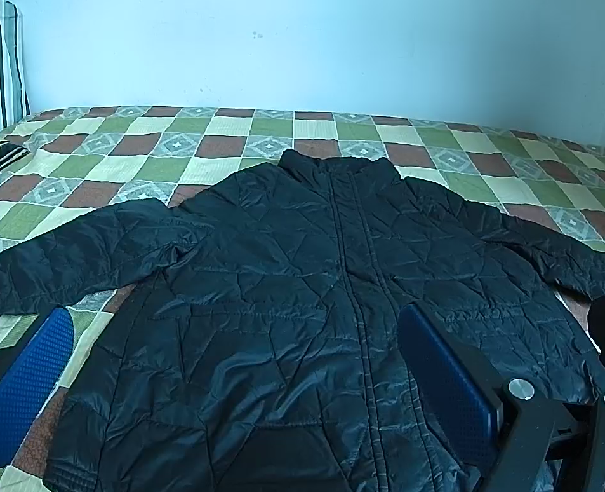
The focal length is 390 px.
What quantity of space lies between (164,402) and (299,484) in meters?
0.13

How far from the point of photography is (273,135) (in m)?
0.83

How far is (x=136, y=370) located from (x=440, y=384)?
29.1 centimetres

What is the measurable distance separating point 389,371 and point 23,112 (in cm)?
129.7

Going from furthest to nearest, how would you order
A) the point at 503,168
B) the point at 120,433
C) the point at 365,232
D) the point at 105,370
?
the point at 503,168, the point at 365,232, the point at 105,370, the point at 120,433

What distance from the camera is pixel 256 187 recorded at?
1.993ft

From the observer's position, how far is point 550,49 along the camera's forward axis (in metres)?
0.83

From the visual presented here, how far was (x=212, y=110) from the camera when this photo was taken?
94.5cm

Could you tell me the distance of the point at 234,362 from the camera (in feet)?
1.10

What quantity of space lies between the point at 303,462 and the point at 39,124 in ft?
3.59

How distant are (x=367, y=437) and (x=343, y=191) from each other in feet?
1.37

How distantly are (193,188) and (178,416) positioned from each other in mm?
441

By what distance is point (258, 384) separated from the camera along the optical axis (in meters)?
0.32

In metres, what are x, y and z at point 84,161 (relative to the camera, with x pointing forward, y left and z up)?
(0.720, 0.458, 0.171)

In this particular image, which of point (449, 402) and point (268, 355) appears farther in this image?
point (268, 355)

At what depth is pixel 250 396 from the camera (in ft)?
1.02

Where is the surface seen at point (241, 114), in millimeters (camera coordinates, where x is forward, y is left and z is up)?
(930, 148, 328)

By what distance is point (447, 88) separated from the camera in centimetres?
92.7

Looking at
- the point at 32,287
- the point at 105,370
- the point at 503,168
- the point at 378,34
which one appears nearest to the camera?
the point at 105,370

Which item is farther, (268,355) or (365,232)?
(365,232)

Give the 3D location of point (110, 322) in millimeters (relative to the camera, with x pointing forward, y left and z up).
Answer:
(359, 191, -83)

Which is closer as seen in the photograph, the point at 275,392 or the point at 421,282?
the point at 275,392

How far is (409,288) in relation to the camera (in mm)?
455
